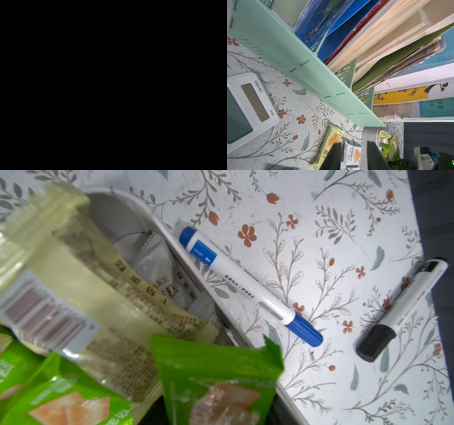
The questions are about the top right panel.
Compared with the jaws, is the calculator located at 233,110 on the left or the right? Left.
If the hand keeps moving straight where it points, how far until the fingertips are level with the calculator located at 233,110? 3.9 centimetres.
